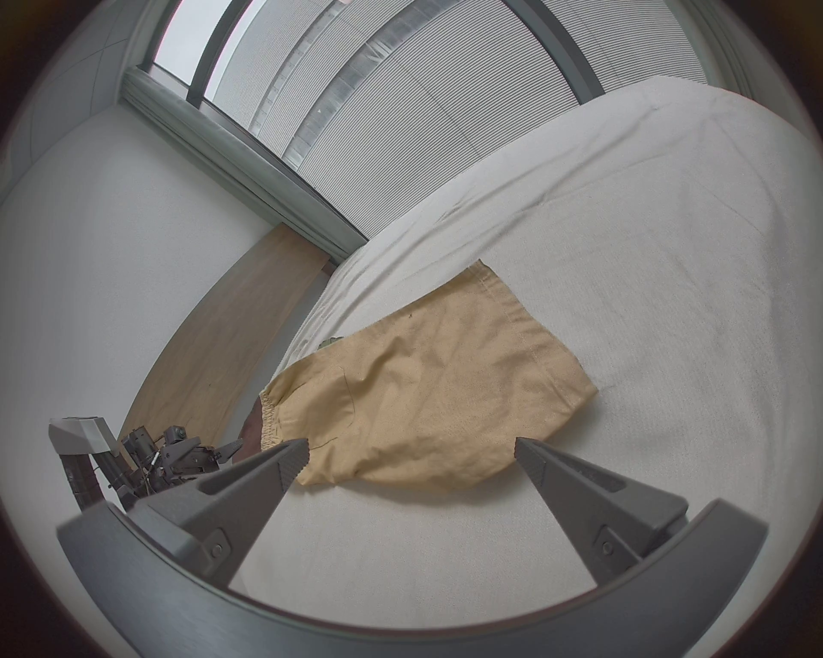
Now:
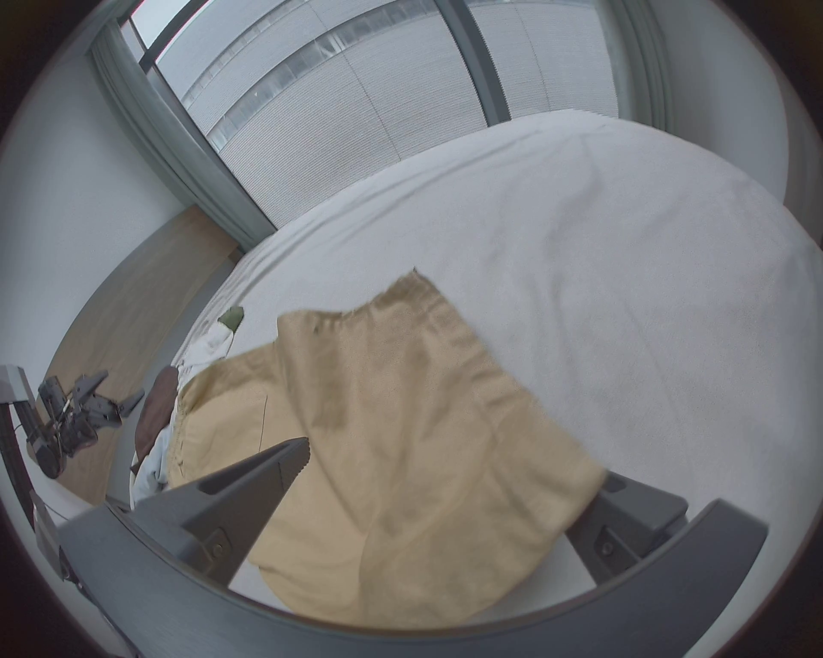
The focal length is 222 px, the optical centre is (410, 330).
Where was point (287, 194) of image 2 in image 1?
[372, 204]
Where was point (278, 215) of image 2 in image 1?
[367, 225]
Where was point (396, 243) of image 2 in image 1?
[548, 279]
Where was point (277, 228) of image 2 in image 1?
[367, 238]
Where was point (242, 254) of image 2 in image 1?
[335, 266]
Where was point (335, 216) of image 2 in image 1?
[436, 228]
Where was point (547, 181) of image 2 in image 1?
[719, 191]
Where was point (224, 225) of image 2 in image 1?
[313, 241]
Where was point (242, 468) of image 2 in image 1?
on the gripper
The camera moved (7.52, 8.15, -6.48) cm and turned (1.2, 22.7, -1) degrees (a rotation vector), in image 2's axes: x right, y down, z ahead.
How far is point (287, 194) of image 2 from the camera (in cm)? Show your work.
Match in image 1: (372, 204)
Lens distortion: too large to triangulate
Estimated depth ≈ 102.5 cm
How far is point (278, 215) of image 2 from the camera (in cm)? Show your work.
Match in image 1: (367, 225)
Lens distortion: too large to triangulate
Estimated depth ≈ 110.5 cm
